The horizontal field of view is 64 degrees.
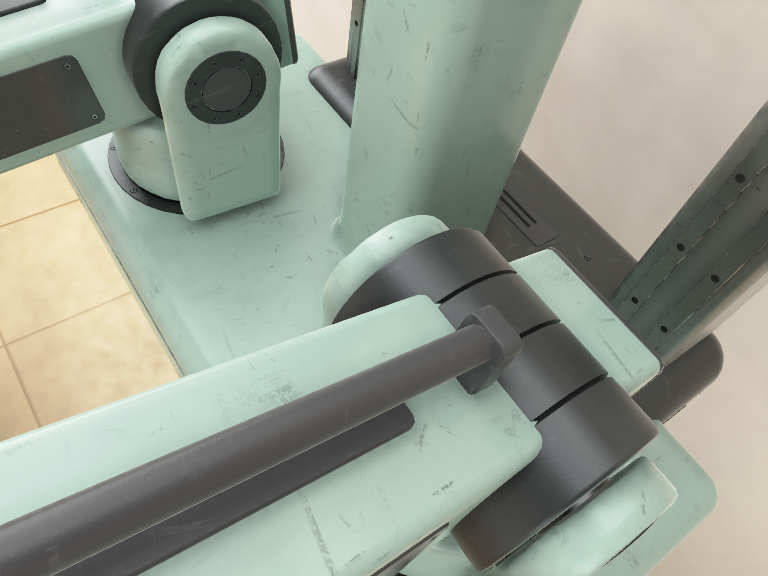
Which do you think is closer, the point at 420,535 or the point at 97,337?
the point at 420,535

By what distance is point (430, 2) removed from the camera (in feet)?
0.972

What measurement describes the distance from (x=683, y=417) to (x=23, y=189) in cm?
171.7

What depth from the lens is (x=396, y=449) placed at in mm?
212

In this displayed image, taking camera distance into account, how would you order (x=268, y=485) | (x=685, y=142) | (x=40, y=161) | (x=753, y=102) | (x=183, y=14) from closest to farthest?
(x=268, y=485) → (x=183, y=14) → (x=753, y=102) → (x=685, y=142) → (x=40, y=161)

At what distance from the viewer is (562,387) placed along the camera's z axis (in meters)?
0.249

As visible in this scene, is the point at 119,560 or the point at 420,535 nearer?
the point at 119,560

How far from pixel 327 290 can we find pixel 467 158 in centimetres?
14.5

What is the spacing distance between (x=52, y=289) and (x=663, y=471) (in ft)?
5.004

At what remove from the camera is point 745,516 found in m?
0.925

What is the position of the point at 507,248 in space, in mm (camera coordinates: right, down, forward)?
(103, -33, 514)

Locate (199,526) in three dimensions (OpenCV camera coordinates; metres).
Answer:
(-0.051, 0.066, 0.170)

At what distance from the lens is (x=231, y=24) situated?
0.375 metres

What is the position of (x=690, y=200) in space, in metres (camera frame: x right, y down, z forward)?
(0.180, -0.052, 0.362)

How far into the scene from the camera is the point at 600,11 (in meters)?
0.771

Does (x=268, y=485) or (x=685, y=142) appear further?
(x=685, y=142)

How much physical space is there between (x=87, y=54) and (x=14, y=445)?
0.293 metres

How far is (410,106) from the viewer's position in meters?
0.346

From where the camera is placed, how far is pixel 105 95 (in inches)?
16.05

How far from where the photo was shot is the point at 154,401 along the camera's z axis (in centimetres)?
19.3

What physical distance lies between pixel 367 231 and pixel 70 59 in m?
0.220

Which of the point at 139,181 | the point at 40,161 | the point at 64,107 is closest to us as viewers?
the point at 64,107

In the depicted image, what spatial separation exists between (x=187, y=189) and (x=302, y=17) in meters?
1.091
